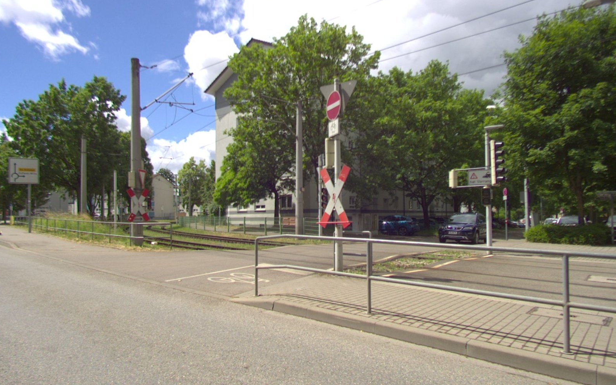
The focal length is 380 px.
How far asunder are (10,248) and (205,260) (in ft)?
33.1

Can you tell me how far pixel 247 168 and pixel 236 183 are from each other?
132 inches

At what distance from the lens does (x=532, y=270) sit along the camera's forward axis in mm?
8990

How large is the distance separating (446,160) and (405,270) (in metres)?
28.4

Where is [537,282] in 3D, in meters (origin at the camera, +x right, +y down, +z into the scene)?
(4.42, 1.69, 7.67)

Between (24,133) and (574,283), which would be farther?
(24,133)

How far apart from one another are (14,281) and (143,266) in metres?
2.75

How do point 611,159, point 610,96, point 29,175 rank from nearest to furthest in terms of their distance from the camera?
point 610,96 < point 611,159 < point 29,175

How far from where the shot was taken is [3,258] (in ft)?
38.6

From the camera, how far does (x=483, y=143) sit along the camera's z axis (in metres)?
31.8

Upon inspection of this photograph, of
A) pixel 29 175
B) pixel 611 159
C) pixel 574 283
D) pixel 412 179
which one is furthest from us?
pixel 412 179

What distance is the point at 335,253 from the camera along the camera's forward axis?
1269 cm

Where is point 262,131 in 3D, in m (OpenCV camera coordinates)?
(-2.85, -3.68, 23.89)

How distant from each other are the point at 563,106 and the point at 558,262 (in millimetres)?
10015

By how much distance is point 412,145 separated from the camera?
82.8 feet

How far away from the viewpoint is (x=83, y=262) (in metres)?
10.4

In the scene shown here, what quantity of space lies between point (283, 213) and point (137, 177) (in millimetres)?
37745

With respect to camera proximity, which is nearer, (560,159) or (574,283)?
(574,283)

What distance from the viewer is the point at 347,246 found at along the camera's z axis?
1719 cm

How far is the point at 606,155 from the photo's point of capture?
1716 cm

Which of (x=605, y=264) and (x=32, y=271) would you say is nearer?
(x=32, y=271)

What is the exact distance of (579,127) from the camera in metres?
17.8

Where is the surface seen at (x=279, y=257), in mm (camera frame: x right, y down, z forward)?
(-870, 1906, 11460)
